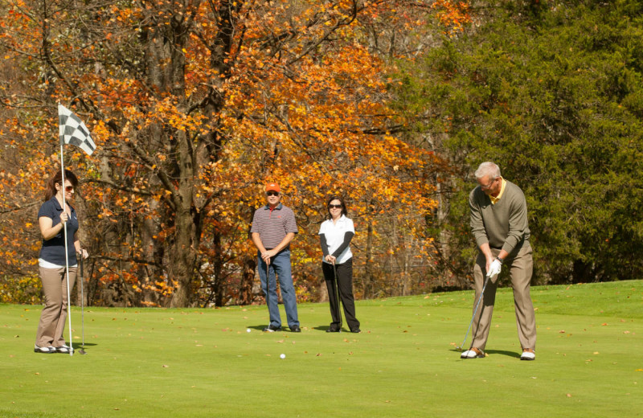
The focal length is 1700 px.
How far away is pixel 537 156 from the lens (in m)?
48.9

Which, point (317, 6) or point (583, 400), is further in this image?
point (317, 6)

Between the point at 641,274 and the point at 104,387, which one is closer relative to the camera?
the point at 104,387

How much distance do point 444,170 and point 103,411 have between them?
156 ft

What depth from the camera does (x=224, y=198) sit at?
48125 mm

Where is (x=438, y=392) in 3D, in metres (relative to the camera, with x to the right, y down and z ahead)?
(0.89, 1.40, 13.00)

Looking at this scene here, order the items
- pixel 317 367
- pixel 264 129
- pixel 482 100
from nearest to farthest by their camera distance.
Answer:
pixel 317 367 < pixel 264 129 < pixel 482 100

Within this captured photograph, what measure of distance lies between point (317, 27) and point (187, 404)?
3422cm

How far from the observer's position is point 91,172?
53875 millimetres

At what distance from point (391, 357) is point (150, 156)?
31.2 m

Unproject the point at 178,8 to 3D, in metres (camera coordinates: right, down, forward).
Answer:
(-3.83, -5.36, 45.44)

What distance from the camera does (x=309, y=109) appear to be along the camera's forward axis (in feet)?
179

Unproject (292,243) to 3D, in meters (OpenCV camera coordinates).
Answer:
(-0.99, 1.19, 59.09)

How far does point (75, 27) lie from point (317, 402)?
36.1 meters

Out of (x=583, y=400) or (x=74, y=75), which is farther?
(x=74, y=75)

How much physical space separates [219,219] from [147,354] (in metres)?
39.1

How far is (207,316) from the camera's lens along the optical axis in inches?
1186

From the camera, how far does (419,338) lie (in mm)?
22516

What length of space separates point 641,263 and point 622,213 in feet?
7.24

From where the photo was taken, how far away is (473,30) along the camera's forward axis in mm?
63187

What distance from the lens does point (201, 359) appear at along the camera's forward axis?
17062mm

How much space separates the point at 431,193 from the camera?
57969 millimetres

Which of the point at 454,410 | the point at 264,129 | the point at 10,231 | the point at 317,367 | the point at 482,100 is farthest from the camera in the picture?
the point at 10,231
